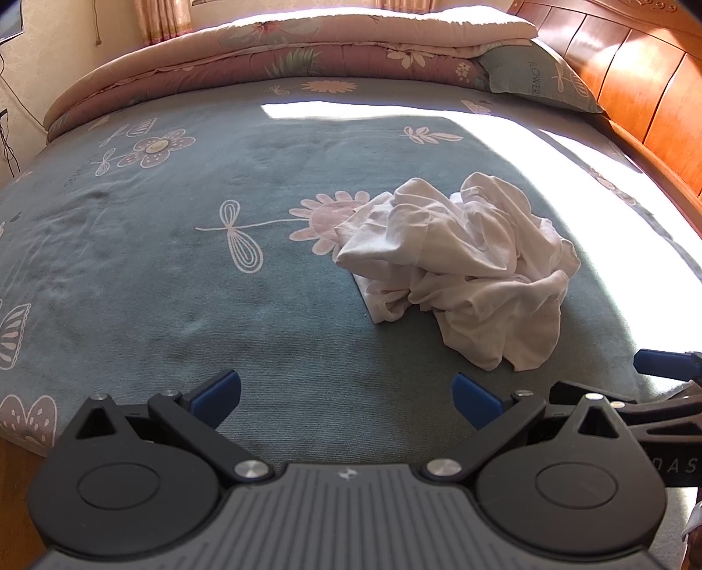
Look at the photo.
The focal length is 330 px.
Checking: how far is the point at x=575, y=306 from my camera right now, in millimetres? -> Approximately 306 mm.
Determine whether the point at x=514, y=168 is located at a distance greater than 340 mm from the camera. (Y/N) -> Y.
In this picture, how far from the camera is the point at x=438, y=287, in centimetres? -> Approximately 25.4 cm.
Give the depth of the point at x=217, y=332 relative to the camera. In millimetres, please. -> Approximately 280 mm.
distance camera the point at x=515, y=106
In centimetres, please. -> Approximately 75.2 cm.
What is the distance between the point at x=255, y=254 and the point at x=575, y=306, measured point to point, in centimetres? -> Approximately 36.4 cm.
